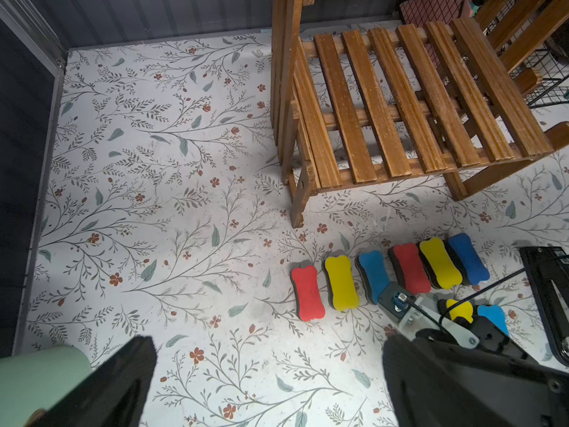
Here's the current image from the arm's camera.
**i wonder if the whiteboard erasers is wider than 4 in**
Nope

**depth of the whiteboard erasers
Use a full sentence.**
Judging by eye, the whiteboard erasers are 13.8 in from the camera.

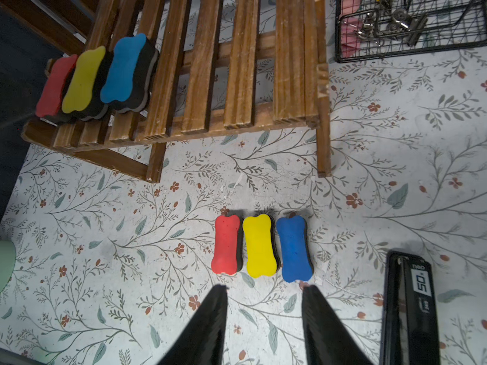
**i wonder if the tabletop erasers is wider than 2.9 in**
Nope

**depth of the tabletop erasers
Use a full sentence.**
Judging by eye, the tabletop erasers are 10.3 in from the camera.

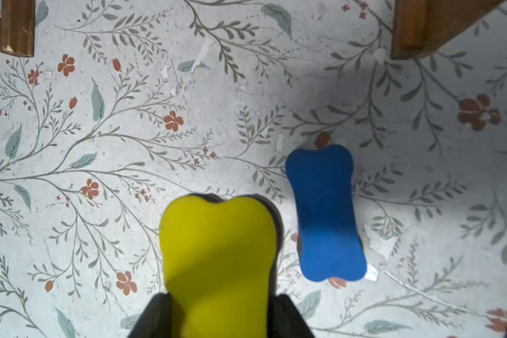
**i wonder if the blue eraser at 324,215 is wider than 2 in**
Nope

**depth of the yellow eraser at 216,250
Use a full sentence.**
Judging by eye, the yellow eraser at 216,250 is 3.5 in from the camera.

